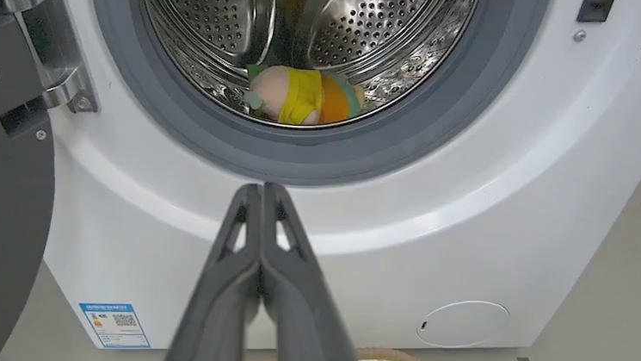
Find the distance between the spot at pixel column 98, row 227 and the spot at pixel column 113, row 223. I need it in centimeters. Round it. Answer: About 2 centimeters, straight-line.
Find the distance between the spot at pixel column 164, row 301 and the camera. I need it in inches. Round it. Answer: It's 20 inches away.
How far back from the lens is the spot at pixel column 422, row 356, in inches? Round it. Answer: 24 inches, roughly.
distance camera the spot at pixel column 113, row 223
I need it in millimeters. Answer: It's roughly 414 millimeters from the lens.
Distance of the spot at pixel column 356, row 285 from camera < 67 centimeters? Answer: Yes.
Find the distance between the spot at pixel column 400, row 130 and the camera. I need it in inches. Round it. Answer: Roughly 16 inches.
